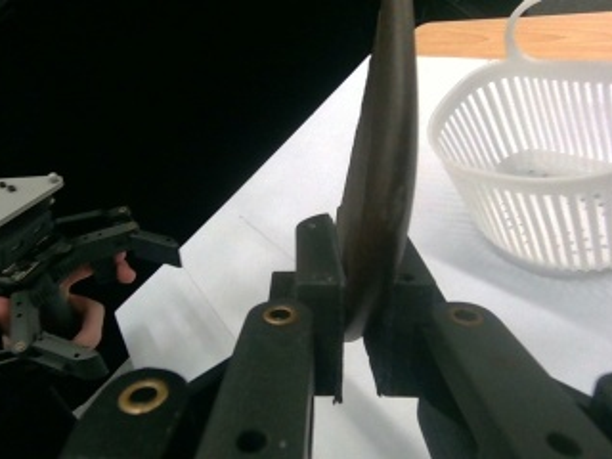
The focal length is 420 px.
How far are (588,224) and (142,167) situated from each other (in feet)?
3.40

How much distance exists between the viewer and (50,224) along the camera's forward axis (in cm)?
29.8

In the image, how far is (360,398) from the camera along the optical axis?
0.944 feet

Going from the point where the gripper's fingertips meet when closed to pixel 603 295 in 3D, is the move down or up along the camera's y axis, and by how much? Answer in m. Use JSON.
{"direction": "down", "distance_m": 0.033}

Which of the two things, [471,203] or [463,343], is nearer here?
[463,343]

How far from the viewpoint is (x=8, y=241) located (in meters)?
0.26

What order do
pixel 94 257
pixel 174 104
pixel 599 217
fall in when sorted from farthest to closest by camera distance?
pixel 174 104, pixel 94 257, pixel 599 217

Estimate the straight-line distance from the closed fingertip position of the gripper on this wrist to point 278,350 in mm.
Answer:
51

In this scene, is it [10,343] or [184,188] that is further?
[184,188]

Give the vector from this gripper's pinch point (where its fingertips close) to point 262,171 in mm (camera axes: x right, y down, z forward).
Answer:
(-67, -85, 451)

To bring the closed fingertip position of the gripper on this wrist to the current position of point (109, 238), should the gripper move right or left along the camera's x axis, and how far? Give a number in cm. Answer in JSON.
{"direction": "left", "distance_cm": 15.8}

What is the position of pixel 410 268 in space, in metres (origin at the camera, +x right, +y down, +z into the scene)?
(0.021, 0.008, 0.084)

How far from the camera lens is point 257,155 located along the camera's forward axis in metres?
1.25

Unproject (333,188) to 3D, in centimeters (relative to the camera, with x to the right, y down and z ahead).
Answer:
(3.0, -4.5, 45.3)

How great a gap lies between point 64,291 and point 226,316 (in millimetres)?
150

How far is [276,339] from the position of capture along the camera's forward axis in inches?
2.66

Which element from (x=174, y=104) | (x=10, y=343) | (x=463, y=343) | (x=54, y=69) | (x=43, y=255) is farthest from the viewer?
(x=174, y=104)

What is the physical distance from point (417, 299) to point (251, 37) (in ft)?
3.94

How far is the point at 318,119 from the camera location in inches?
22.35

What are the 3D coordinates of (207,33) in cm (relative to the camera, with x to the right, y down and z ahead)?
(-25.5, -50.7, 107.1)

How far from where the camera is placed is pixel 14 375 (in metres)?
0.25

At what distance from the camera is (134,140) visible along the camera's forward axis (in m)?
1.04

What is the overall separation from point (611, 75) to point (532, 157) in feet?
0.32

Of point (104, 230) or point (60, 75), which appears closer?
point (104, 230)

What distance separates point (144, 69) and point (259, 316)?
3.576 feet

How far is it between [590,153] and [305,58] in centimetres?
108.9

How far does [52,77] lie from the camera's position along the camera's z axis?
907mm
